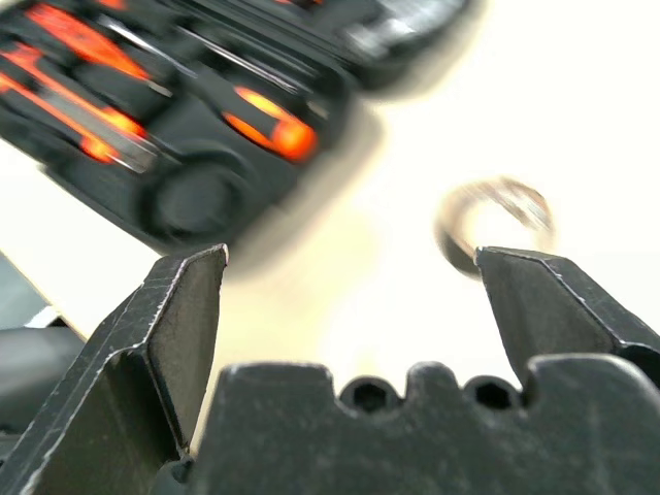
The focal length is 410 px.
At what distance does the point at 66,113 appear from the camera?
23.4cm

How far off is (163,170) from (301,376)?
0.191m

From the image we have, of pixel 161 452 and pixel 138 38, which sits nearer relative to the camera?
pixel 161 452

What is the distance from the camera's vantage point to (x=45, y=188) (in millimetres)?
230

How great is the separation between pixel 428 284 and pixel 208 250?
0.414 feet

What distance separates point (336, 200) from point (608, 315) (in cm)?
16.1

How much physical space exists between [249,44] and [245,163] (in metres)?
0.094

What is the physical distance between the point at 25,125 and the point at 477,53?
263 mm

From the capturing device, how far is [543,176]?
205mm

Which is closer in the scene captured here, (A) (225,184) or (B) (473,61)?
(A) (225,184)

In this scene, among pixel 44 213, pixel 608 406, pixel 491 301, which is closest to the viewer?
pixel 608 406

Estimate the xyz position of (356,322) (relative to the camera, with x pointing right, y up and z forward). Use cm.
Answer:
(1.3, -3.4, 18.5)

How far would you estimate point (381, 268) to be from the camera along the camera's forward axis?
0.197 m

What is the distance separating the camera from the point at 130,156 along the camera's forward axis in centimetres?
21.8

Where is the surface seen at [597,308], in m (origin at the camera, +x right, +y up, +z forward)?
(0.042, -0.010, 0.063)

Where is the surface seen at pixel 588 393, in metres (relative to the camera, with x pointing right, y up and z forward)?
(0.030, -0.017, 0.046)

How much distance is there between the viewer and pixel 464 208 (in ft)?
0.663

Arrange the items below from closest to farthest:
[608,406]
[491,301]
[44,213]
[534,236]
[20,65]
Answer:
[608,406] < [491,301] < [534,236] < [44,213] < [20,65]

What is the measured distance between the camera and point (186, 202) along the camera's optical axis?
20.3 centimetres

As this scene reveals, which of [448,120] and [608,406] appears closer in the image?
[608,406]

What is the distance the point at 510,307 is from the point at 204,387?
0.064 metres

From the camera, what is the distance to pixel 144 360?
57 mm

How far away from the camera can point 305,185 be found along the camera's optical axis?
22.4cm
